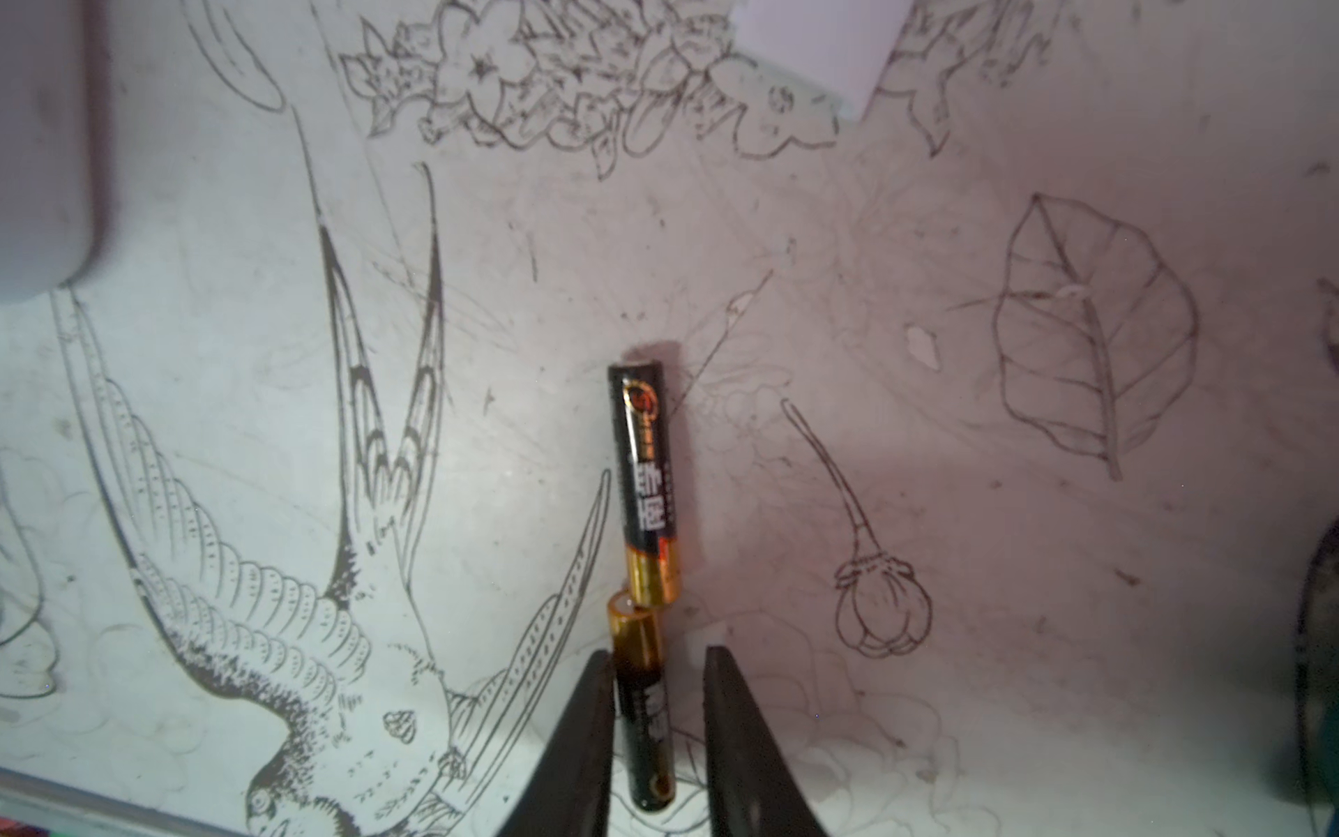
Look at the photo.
Measure the black-and-gold battery seen at (634, 381) for me, longest side.
a. 17.9 cm
b. 8.7 cm
c. 4.3 cm
d. 36.6 cm

c. 4.3 cm

